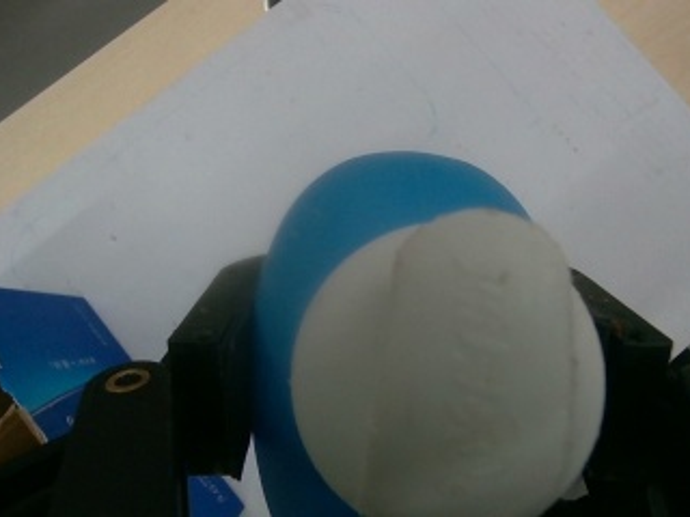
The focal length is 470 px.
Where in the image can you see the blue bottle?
(356, 235)

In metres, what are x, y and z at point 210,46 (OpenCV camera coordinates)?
(-0.137, -0.216, 0.475)

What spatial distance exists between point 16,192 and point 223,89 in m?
0.232

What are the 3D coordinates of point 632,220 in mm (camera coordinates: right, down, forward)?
(274, -36, 439)

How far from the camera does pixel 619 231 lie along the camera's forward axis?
438 mm

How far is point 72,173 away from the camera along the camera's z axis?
0.456 m

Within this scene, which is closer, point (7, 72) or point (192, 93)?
point (192, 93)

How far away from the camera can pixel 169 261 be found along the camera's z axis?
44.5 centimetres

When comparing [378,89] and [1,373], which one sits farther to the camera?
[378,89]

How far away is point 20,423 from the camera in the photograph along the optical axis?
0.949ft

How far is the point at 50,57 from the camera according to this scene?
1.119 metres

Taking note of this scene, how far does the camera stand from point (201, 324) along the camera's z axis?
0.251 feet

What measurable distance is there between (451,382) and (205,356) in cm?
3.7

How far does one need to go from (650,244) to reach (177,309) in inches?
17.69

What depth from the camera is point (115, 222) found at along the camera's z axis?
450mm

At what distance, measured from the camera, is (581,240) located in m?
0.438

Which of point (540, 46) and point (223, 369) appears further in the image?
point (540, 46)

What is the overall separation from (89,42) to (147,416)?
51.93 inches
